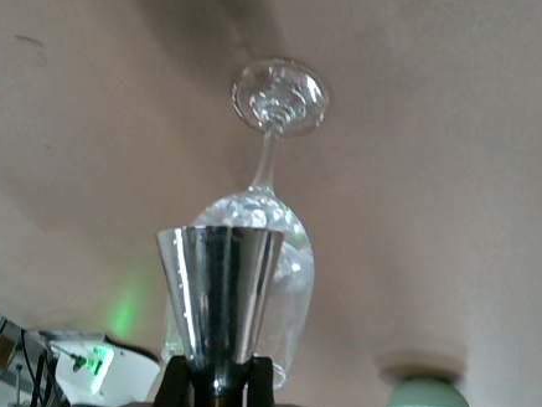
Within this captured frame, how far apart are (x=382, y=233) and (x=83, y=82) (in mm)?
294

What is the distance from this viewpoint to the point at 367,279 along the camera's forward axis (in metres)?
0.540

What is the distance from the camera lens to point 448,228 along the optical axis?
441 mm

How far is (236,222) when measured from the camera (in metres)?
0.261

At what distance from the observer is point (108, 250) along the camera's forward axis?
0.578 metres

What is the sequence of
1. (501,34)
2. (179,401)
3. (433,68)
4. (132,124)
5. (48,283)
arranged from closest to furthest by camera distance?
(179,401) < (501,34) < (433,68) < (132,124) < (48,283)

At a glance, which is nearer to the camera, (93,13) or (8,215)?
(93,13)

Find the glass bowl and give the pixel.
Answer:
(294, 276)

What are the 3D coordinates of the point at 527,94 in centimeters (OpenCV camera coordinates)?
(16.3, -6.9, 31.4)

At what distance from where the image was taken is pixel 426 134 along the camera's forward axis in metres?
0.354

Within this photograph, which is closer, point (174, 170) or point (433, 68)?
point (433, 68)

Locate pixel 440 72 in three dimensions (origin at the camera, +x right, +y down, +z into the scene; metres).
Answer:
(0.107, -0.082, 0.311)

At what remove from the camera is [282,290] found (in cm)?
26.3

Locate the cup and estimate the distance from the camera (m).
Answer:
(218, 292), 0.139 m

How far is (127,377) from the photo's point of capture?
2.848 feet

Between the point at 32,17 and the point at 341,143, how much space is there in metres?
0.235

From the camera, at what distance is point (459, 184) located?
1.283 feet

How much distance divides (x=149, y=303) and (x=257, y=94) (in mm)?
451

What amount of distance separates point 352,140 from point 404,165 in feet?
0.159
